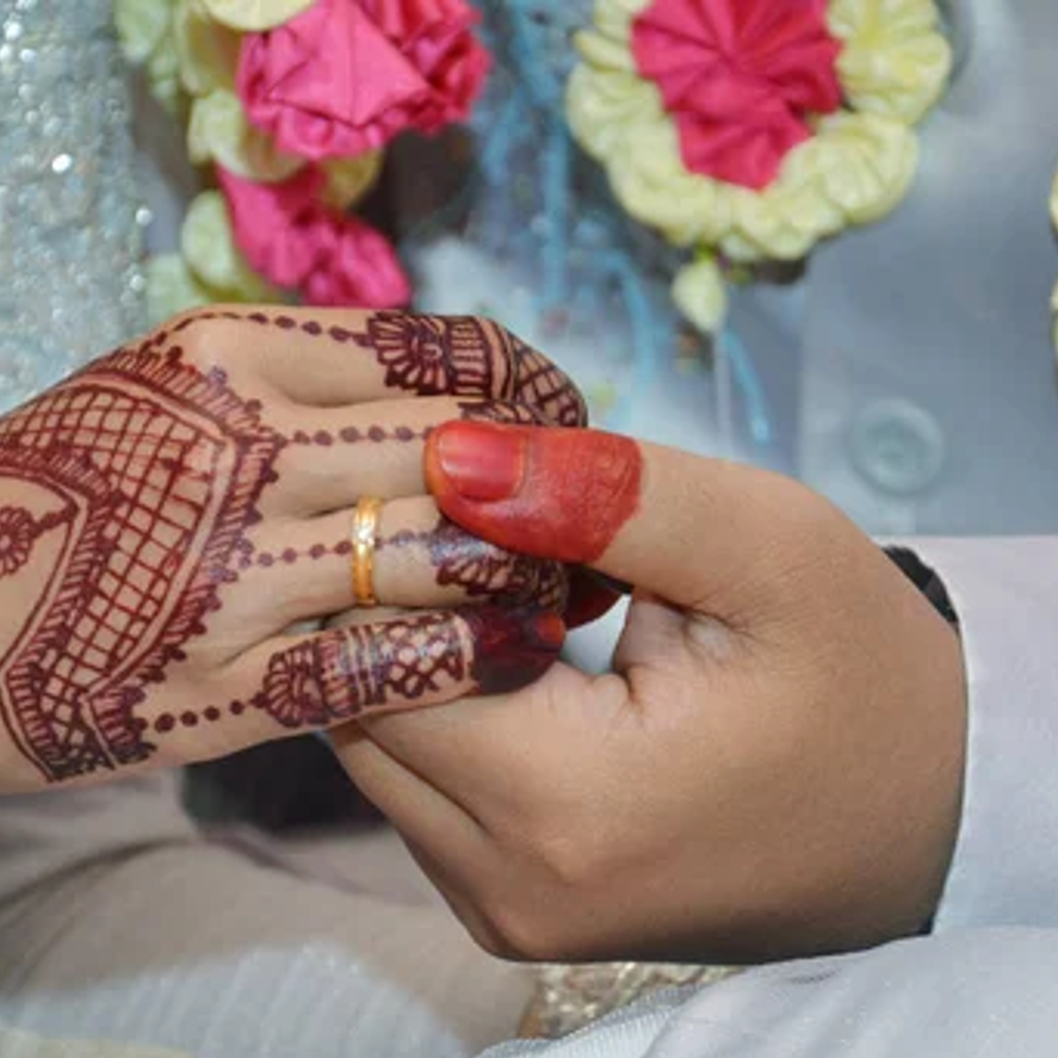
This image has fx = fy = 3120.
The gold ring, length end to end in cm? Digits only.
2
